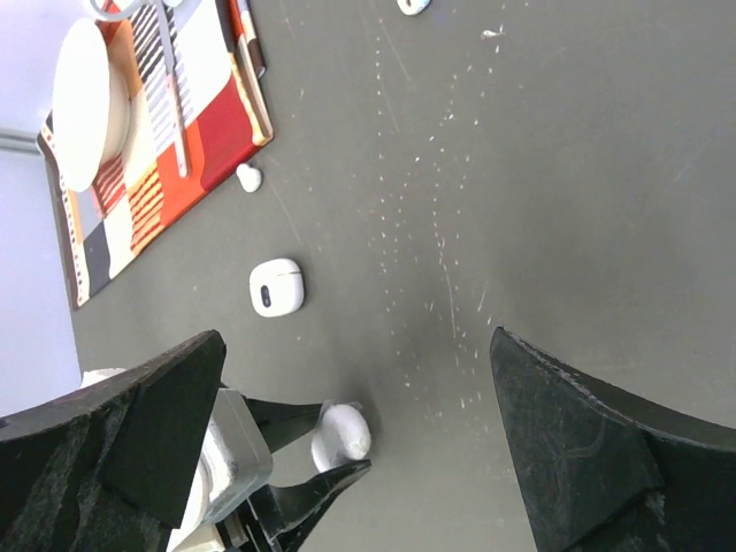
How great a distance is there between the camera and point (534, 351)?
124 mm

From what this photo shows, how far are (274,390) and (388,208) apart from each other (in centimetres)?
19.7

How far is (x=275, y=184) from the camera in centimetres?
38.4

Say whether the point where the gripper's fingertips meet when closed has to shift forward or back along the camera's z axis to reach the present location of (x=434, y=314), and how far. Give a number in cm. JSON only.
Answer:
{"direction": "forward", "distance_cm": 13.9}

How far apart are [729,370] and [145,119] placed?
58.5cm

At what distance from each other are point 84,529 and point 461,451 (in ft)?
0.781

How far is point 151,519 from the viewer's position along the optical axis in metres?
0.100

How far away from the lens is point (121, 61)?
56.3 cm

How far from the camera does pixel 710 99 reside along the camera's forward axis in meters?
0.192

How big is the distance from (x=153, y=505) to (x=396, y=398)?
0.223 metres

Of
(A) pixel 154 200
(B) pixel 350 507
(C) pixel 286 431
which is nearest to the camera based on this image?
(C) pixel 286 431

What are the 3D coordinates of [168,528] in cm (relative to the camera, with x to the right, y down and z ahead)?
(-4.9, 6.1, 10.9)

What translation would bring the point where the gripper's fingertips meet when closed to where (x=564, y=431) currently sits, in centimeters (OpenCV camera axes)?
(4.6, 1.3, -5.2)

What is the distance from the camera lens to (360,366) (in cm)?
33.0

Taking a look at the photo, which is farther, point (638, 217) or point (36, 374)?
point (36, 374)

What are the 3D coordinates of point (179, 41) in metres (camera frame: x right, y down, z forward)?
(-0.198, -0.251, 0.470)

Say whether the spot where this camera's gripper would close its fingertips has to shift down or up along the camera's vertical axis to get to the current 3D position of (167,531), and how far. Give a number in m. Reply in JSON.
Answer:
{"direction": "down", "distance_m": 0.041}

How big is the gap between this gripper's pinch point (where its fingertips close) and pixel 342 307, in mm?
191

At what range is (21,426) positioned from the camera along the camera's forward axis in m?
0.073

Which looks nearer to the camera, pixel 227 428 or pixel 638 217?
pixel 227 428

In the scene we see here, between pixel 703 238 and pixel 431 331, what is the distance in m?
0.150

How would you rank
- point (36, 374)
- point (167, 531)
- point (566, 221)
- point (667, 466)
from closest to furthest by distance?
point (667, 466)
point (167, 531)
point (566, 221)
point (36, 374)

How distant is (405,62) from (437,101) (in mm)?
39

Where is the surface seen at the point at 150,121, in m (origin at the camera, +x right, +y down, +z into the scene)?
(-0.255, -0.186, 0.523)

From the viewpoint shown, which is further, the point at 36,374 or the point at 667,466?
the point at 36,374

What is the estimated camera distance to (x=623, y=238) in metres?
0.216

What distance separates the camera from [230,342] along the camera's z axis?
1.440 feet
